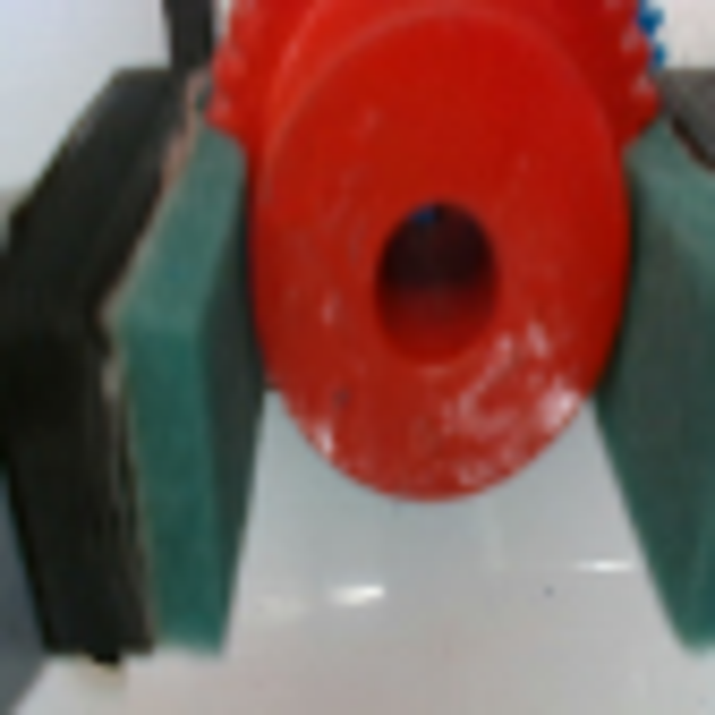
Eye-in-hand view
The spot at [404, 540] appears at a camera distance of 342 mm.
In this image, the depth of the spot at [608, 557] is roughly 358 mm.
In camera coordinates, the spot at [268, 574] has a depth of 347 mm.
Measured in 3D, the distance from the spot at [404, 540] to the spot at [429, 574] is 29 mm.
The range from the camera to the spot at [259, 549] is 341 mm.
